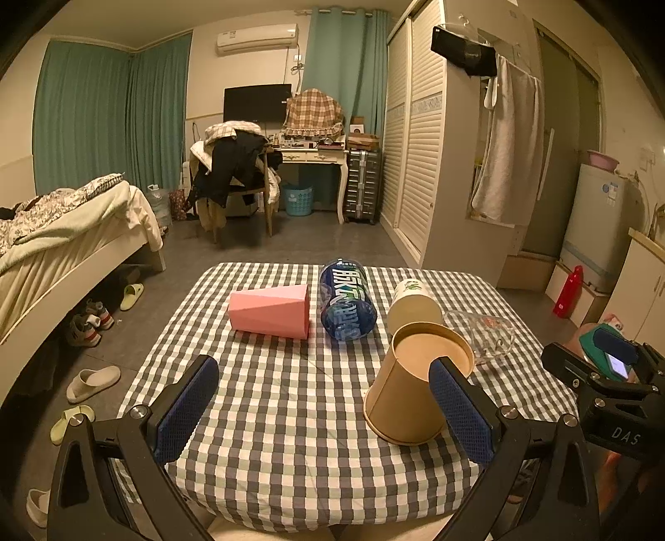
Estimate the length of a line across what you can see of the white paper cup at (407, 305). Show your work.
Real size ≈ 5.8 cm
Endpoints: (388, 310), (435, 298)
Size in the image = sqrt((435 - 388)^2 + (310 - 298)^2) = 49 px
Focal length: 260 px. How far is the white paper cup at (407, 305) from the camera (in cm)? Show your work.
Distance = focal length * real size / size in the image = 260 * 5.8 / 49 = 30.8 cm
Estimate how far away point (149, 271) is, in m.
1.440
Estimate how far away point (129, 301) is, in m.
1.107
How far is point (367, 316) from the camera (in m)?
0.289
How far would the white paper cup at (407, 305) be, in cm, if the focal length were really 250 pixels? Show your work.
Distance = focal length * real size / size in the image = 250 * 5.8 / 49 = 29.6 cm
